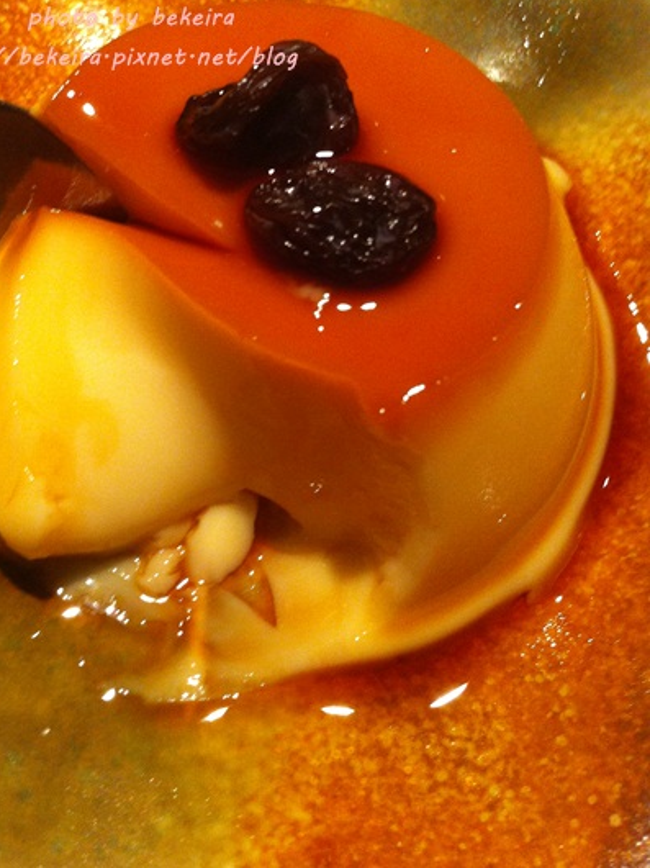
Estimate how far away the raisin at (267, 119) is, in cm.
10.9
